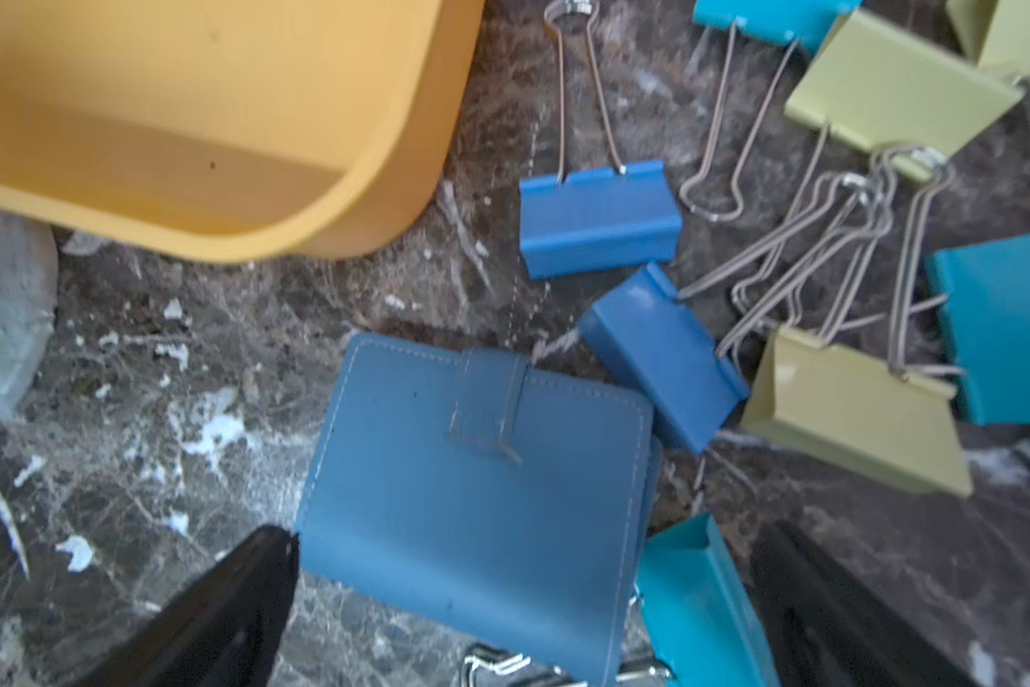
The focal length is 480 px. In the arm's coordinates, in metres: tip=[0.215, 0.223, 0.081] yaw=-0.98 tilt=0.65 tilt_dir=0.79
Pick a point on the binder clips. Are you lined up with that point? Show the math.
Binder clips: at (875, 406)
Spot straight below the gripper: (542, 495)
Gap right in the picture ≈ 0.095 m
Gap up in the picture ≈ 0.024 m
Picture right, in the arm's axes = (cos(yaw), sin(yaw)) = (cos(-0.98), sin(-0.98)) = (0.557, -0.830)
Picture up, in the arm's axes = (-sin(yaw), cos(yaw)) = (0.830, 0.557)
Move = gap right × picture right + gap up × picture up = 0.095 × (0.557, -0.830) + 0.024 × (0.830, 0.557) = (0.073, -0.065) m
New position = tip + move = (0.215, 0.223) + (0.073, -0.065) = (0.288, 0.158) m
Length of the move = √(0.073² + (-0.065)²) = 0.098 m
Lined up (within 0.02 m)? 0.098 ≥ 0.02, so no
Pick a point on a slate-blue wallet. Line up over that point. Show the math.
Slate-blue wallet: at (476, 479)
Spot straight below the gripper: (542, 495)
Gap right in the picture ≈ -0.020 m
Gap up in the picture ≈ 0.003 m
Picture right, in the arm's axes = (cos(yaw), sin(yaw)) = (cos(-0.98), sin(-0.98)) = (0.557, -0.830)
Picture up, in the arm's axes = (-sin(yaw), cos(yaw)) = (0.830, 0.557)
Move = gap right × picture right + gap up × picture up = -0.020 × (0.557, -0.830) + 0.003 × (0.830, 0.557) = (-0.009, 0.018) m
New position = tip + move = (0.215, 0.223) + (-0.009, 0.018) = (0.206, 0.241) m
Length of the move = √((-0.009)² + 0.018²) = 0.02012 m
Lined up before moving (within 0.02 m)? 0.02012 ≥ 0.02, so no
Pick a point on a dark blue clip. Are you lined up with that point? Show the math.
Dark blue clip: at (597, 219)
Spot straight below the gripper: (542, 495)
Gap right in the picture ≈ 0.017 m
Gap up in the picture ≈ 0.078 m
Picture right, in the arm's axes = (cos(yaw), sin(yaw)) = (cos(-0.98), sin(-0.98)) = (0.557, -0.830)
Picture up, in the arm's axes = (-sin(yaw), cos(yaw)) = (0.830, 0.557)
Move = gap right × picture right + gap up × picture up = 0.017 × (0.557, -0.830) + 0.078 × (0.830, 0.557) = (0.074, 0.029) m
New position = tip + move = (0.215, 0.223) + (0.074, 0.029) = (0.289, 0.252) m
Length of the move = √(0.074² + 0.029²) = 0.079 m
Lined up (within 0.02 m)? 0.079 ≥ 0.02, so no
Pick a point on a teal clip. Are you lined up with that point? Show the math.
Teal clip: at (697, 598)
Spot straight below the gripper: (542, 495)
Gap right in the picture ≈ 0.043 m
Gap up in the picture ≈ -0.027 m
Picture right, in the arm's axes = (cos(yaw), sin(yaw)) = (cos(-0.98), sin(-0.98)) = (0.557, -0.830)
Picture up, in the arm's axes = (-sin(yaw), cos(yaw)) = (0.830, 0.557)
Move = gap right × picture right + gap up × picture up = 0.043 × (0.557, -0.830) + (-0.027) × (0.830, 0.557) = (0.002, -0.051) m
New position = tip + move = (0.215, 0.223) + (0.002, -0.051) = (0.217, 0.172) m
Length of the move = √(0.002² + (-0.051)²) = 0.051 m
Lined up (within 0.02 m)? 0.051 ≥ 0.02, so no
